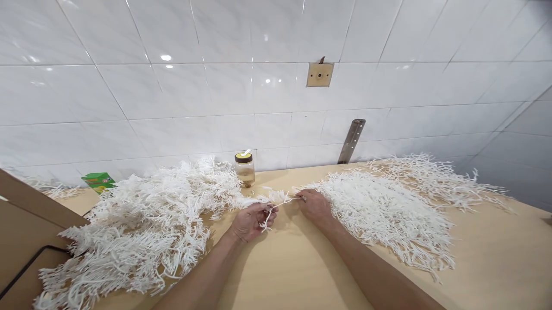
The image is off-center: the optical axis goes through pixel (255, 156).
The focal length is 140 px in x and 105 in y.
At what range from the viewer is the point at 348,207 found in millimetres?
413

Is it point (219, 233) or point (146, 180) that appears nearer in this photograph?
point (219, 233)

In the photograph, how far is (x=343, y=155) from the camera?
2.328 ft

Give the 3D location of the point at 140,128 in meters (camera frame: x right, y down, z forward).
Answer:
(-0.416, -0.133, 0.496)

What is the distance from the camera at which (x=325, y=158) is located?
719 mm

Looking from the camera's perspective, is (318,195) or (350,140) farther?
(350,140)

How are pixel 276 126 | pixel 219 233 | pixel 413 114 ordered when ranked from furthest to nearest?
pixel 413 114 → pixel 276 126 → pixel 219 233

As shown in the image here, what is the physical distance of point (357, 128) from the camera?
2.015 feet

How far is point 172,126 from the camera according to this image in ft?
1.661

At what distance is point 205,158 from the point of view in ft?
1.926

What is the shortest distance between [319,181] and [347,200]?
149 millimetres

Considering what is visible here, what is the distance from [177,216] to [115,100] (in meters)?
0.513

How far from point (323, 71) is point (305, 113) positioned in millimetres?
179

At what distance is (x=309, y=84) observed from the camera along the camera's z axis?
48.5cm

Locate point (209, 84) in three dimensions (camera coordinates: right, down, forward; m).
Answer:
(-0.146, -0.305, 0.444)

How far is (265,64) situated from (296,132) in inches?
13.25

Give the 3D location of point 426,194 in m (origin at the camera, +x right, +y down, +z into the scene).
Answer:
(0.635, 0.193, 0.506)

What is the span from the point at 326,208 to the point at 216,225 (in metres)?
0.323

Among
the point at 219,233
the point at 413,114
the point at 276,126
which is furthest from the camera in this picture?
the point at 413,114

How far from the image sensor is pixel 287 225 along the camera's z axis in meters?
0.398

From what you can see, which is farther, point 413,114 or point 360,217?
point 413,114

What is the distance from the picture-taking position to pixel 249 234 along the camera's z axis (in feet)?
1.099

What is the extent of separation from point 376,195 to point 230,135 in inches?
23.39
